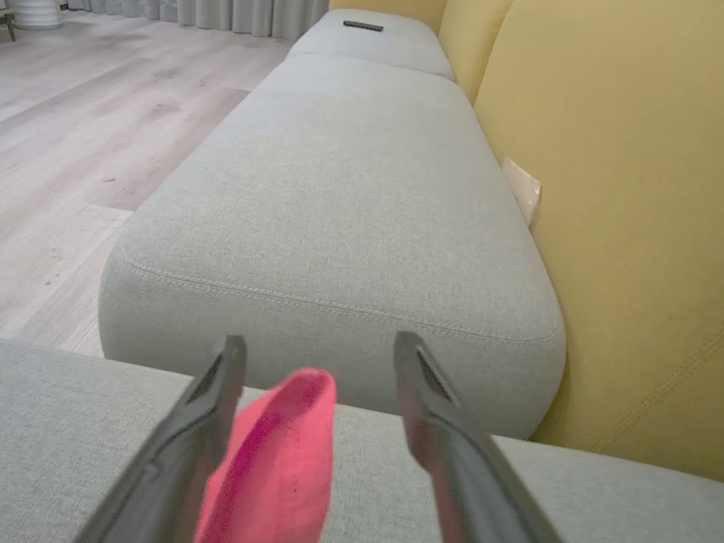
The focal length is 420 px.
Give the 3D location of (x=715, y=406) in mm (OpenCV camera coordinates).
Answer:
(323, 124, 397)

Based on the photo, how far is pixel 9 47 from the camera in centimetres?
208.2

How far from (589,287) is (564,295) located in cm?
4.5

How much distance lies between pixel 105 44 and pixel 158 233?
2.641m

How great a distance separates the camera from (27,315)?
0.742m

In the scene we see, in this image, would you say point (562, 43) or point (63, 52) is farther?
point (63, 52)

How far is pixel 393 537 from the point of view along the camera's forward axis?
22.6 centimetres

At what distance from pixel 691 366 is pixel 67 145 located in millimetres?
1664

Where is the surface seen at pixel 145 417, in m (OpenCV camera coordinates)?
(-0.145, 0.098, 0.258)

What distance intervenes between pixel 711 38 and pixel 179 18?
353.6cm

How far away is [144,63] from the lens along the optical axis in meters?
2.186

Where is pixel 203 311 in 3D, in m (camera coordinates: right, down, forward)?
(-0.174, 0.043, 0.440)

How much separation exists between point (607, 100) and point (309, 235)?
43.7 centimetres

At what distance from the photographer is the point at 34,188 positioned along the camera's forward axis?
1.095m

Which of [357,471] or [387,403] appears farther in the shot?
[387,403]

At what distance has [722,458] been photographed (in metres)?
0.405

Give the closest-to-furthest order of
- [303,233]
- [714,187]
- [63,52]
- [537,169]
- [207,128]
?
[714,187]
[303,233]
[537,169]
[207,128]
[63,52]

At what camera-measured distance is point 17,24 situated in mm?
2371

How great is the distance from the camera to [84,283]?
2.760 ft

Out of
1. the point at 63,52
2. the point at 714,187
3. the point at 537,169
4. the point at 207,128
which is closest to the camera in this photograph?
the point at 714,187

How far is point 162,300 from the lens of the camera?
438mm

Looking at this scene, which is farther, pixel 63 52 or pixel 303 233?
pixel 63 52
